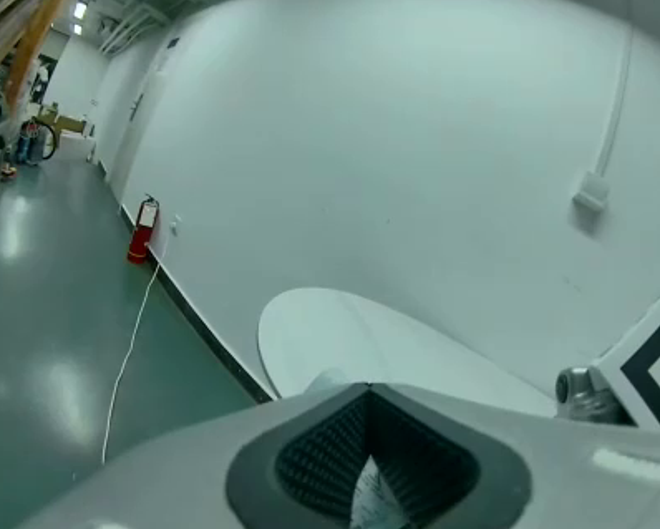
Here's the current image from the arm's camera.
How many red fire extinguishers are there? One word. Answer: One
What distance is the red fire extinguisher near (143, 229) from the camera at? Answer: About 1481 millimetres
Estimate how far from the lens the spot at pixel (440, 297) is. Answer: About 686 millimetres
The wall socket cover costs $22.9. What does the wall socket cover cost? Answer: The wall socket cover costs $22.9.
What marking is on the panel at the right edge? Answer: It has a thick black angular border on a white background.
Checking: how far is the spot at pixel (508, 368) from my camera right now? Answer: About 578 millimetres
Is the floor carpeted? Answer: No, it's smooth and shiny.
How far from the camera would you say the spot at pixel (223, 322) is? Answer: About 1163 millimetres
